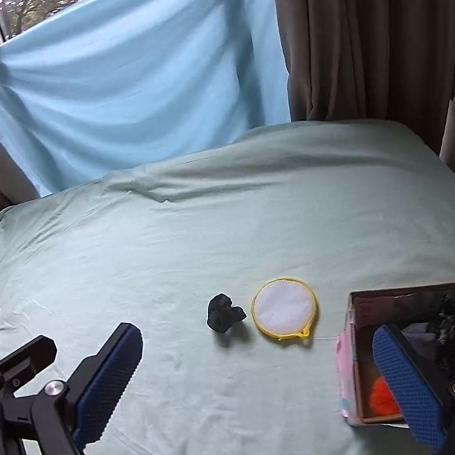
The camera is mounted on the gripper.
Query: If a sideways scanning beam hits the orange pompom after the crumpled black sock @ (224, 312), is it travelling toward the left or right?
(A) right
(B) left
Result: (A) right
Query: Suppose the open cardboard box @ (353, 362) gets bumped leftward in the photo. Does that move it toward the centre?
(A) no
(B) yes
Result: (B) yes
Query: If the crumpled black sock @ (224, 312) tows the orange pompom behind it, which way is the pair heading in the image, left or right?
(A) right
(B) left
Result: (B) left
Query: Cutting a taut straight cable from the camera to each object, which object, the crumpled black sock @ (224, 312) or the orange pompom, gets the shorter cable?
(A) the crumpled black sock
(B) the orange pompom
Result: (B) the orange pompom
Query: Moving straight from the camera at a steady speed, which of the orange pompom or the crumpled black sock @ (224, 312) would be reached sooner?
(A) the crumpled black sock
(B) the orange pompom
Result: (B) the orange pompom
